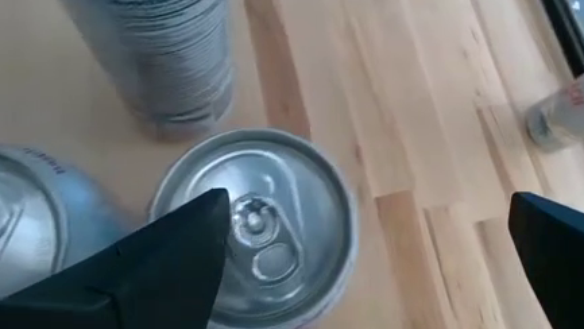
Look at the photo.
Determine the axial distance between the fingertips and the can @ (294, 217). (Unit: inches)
Approximately 0.3 in.
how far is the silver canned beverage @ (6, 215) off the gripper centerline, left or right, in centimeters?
9.3 cm left.
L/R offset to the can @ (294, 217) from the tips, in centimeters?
2.3 cm left.
